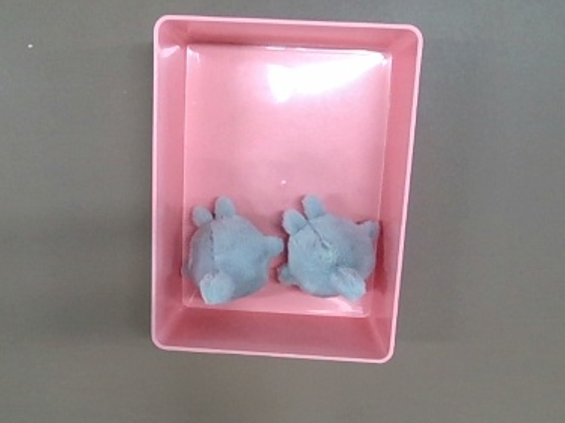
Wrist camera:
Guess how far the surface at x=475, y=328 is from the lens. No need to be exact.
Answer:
26 inches
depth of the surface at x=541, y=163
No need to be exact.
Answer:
25 inches
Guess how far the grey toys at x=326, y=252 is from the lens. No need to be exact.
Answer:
24 inches
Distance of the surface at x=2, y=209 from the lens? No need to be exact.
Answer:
26 inches
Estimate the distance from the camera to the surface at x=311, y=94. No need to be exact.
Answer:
25 inches
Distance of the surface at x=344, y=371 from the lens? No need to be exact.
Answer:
27 inches
